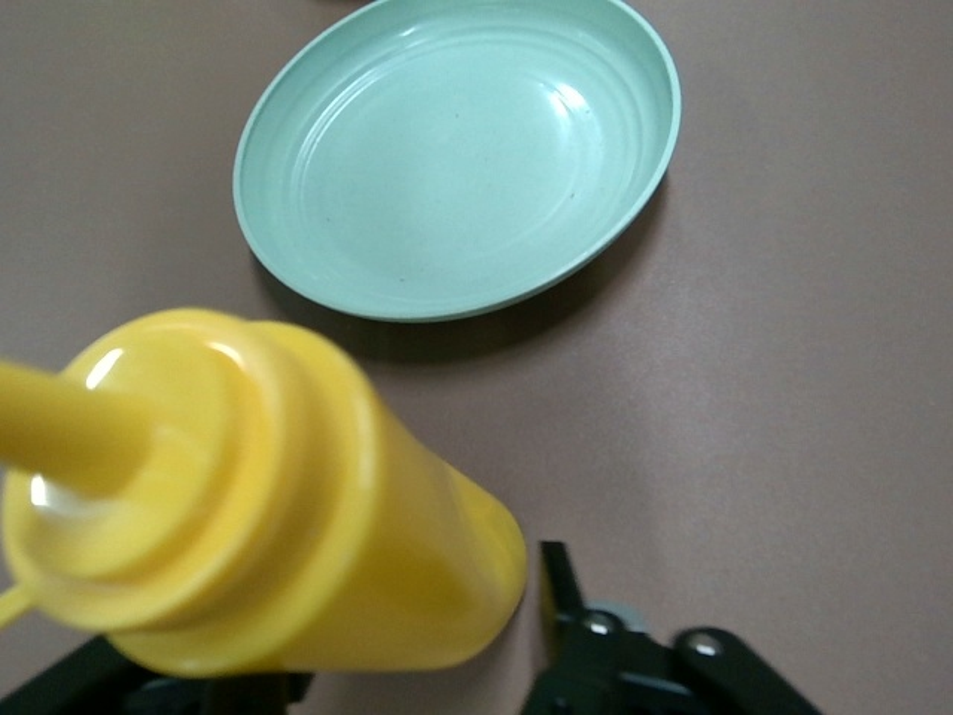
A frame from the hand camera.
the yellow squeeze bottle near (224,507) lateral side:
left
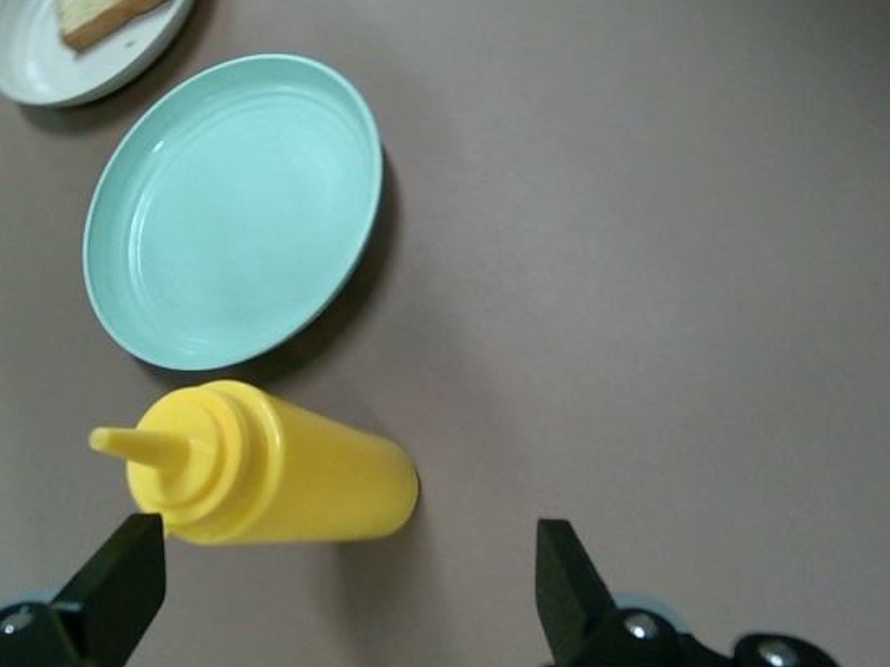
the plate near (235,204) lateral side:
left
